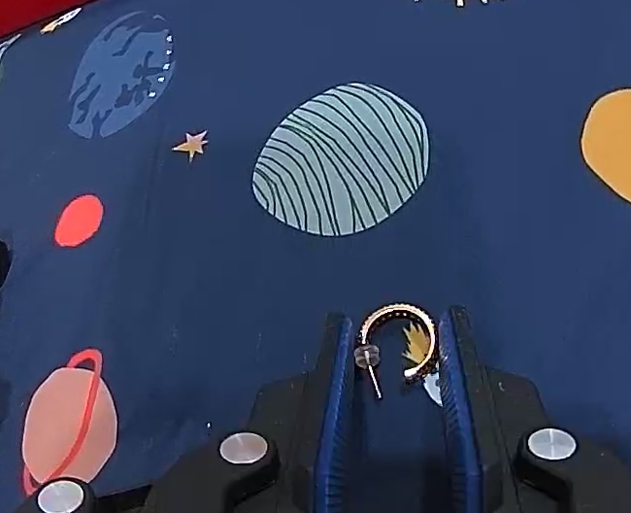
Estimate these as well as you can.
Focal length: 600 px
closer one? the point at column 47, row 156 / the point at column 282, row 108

point at column 282, row 108

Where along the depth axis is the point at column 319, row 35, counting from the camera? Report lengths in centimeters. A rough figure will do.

18

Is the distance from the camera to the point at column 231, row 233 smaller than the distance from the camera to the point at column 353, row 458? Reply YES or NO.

NO

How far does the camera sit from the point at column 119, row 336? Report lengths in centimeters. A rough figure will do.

16

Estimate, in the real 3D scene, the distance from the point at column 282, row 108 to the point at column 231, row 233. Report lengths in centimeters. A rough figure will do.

4

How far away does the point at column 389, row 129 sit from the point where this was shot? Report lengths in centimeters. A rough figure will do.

16

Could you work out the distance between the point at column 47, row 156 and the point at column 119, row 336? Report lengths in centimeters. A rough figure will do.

9

